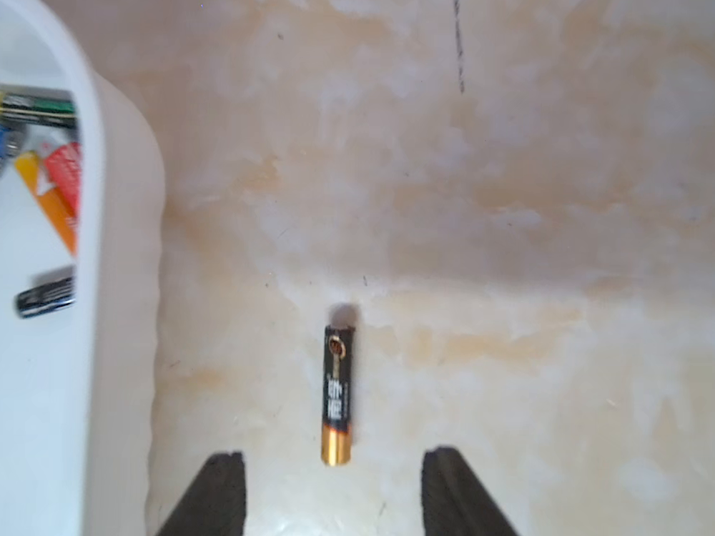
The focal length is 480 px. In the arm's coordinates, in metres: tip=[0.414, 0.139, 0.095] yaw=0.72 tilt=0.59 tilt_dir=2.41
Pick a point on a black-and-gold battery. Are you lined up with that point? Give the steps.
Black-and-gold battery: at (334, 334)
Going straight down, the gripper lands at: (347, 403)
Offset right in the picture ≈ -0.004 m
Offset up in the picture ≈ 0.022 m
Picture right, in the arm's axes = (cos(yaw), sin(yaw)) = (cos(0.72), sin(0.72)) = (0.752, 0.659)
Picture up, in the arm's axes = (-sin(yaw), cos(yaw)) = (-0.659, 0.752)
Move = offset right × picture right + offset up × picture up = -0.004 × (0.752, 0.659) + 0.022 × (-0.659, 0.752) = (-0.018, 0.014) m
New position = tip + move = (0.414, 0.139) + (-0.018, 0.014) = (0.396, 0.153) m
Length of the move = √((-0.018)² + 0.014²) = 0.023 m
Lined up (within 0.02 m)? 0.023 ≥ 0.02, so no
